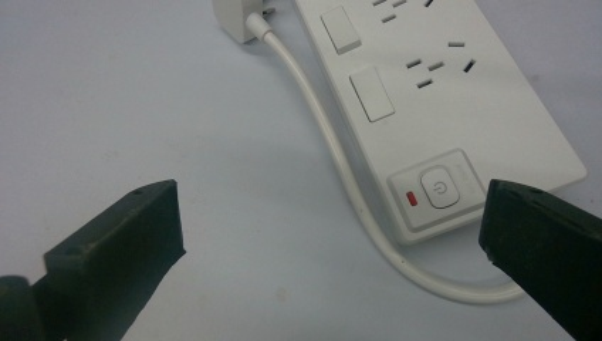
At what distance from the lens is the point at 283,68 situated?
8.04 inches

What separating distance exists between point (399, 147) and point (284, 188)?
0.070 metres

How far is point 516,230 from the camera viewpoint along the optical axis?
0.080 m

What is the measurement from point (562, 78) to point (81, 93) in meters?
0.320

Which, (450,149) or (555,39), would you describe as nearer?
(450,149)

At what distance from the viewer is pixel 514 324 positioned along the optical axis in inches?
5.69

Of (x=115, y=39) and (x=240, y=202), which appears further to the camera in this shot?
(x=115, y=39)

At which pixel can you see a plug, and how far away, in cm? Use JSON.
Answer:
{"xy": [236, 19], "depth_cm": 19.4}

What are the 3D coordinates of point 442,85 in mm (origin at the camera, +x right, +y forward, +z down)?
(71, 154, -42)

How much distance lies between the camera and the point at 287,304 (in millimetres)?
168

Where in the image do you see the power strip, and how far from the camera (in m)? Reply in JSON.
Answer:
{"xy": [442, 107], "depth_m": 0.152}

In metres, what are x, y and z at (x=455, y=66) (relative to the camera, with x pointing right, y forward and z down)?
(0.078, 0.155, -0.053)

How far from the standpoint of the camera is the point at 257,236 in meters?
0.181

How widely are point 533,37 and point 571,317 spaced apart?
0.552ft

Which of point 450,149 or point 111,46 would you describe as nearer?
point 450,149

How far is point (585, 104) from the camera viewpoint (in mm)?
161

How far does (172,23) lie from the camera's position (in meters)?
0.235

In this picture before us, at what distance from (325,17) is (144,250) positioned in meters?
0.158

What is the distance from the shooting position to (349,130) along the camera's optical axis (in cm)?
16.6
